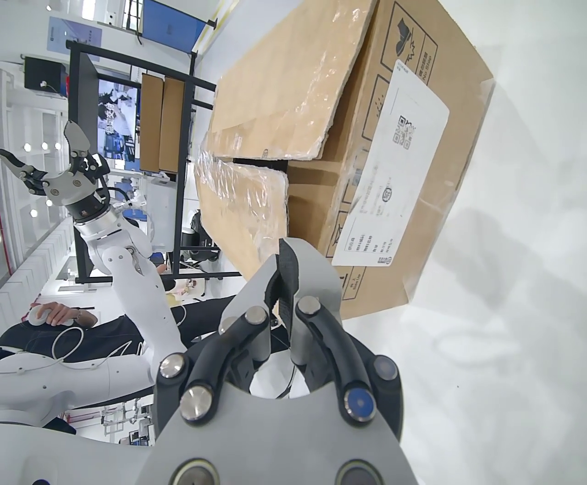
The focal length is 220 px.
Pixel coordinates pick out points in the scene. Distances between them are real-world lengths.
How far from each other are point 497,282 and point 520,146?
0.387 ft

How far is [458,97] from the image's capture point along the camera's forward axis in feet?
0.54

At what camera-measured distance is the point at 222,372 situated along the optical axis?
0.213ft

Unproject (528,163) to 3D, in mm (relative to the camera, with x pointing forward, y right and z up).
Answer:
(171, 196, 62)

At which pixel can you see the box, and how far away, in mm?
[294, 115], 153 mm

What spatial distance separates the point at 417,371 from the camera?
247 millimetres

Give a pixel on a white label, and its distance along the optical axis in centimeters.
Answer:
(394, 175), 16.1 centimeters

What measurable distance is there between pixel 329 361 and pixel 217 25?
3.46 metres

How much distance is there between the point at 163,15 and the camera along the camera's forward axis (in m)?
2.21

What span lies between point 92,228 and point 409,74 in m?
0.50

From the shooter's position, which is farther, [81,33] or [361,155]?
[81,33]

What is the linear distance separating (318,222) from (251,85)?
0.17m

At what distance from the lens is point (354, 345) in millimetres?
71

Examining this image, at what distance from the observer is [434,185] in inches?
7.60

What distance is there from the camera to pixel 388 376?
0.06 m

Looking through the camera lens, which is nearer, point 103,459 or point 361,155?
point 361,155

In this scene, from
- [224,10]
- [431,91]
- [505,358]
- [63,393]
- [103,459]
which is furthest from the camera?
[224,10]

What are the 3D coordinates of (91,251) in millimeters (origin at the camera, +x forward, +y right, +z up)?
(401, -371, -26)

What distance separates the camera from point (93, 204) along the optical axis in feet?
1.21
